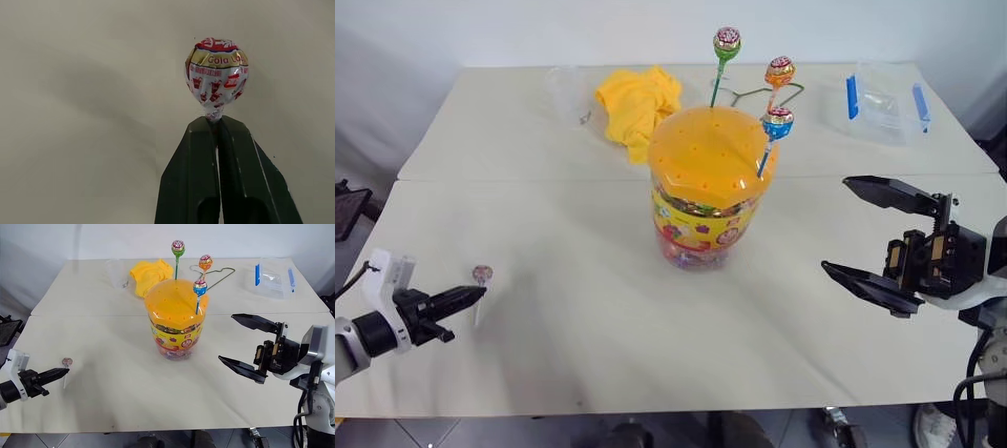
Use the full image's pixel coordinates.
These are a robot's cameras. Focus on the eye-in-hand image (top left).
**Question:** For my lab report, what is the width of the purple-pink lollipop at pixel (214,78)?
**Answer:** 2.4cm

